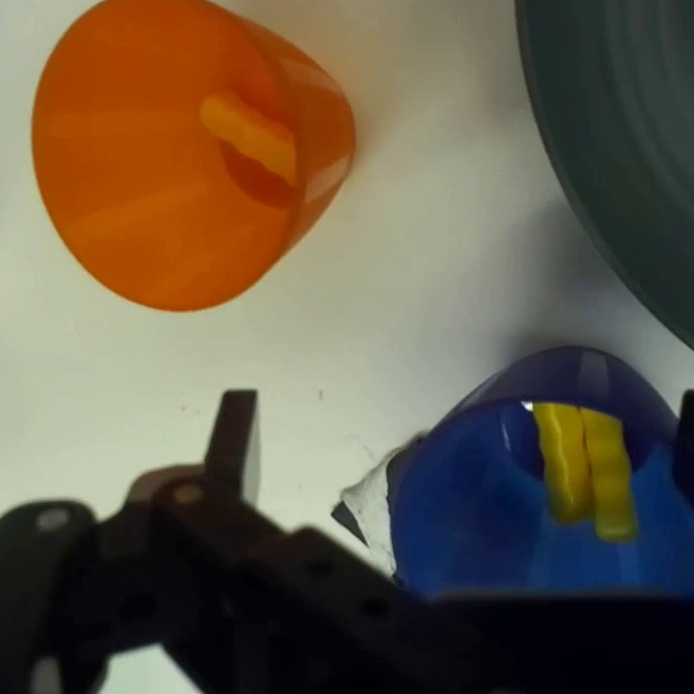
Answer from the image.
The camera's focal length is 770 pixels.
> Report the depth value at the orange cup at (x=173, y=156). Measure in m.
That's 0.251 m.
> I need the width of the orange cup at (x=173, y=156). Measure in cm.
About 8.0 cm.
